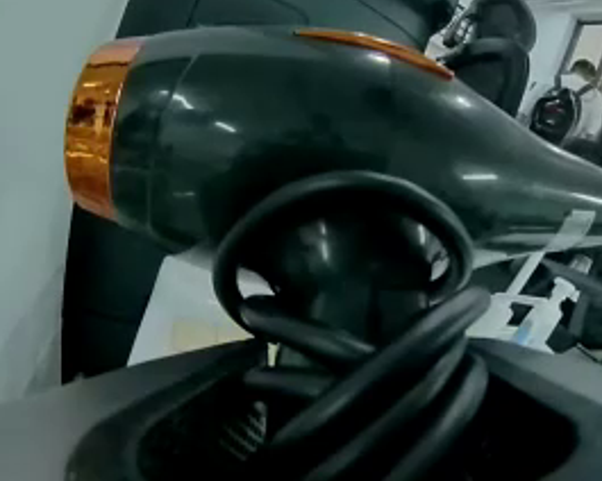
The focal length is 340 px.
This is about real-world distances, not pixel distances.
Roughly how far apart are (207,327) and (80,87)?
318 mm

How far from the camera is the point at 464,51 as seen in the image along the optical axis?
664 millimetres

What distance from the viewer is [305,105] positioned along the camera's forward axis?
0.086 metres

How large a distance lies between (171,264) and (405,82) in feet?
1.311

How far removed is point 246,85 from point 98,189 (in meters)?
0.059

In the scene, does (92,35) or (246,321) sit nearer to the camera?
(246,321)

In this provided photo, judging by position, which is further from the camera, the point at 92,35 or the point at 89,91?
the point at 92,35

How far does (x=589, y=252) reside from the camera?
96.2cm

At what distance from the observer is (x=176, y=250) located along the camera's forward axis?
11.0cm

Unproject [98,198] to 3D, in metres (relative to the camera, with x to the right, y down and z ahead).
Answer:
(-0.066, -0.011, 0.106)

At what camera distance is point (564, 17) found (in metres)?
4.407

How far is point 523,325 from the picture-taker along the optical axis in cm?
52.2

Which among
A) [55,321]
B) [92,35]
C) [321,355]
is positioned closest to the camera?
[321,355]

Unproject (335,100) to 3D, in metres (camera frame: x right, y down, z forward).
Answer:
(0.009, -0.037, 0.086)

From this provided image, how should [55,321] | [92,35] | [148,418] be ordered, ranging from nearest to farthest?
1. [148,418]
2. [92,35]
3. [55,321]

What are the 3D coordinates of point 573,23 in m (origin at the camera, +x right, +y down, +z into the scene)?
(5.140, -3.937, 4.375)

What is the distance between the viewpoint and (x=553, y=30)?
15.146 feet

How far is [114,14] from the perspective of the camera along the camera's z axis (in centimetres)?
30.8

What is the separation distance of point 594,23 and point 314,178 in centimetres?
770.2

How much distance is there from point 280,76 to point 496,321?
510mm

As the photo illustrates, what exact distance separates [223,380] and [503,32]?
863mm

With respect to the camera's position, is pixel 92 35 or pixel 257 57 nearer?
pixel 257 57

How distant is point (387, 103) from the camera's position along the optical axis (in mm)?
86
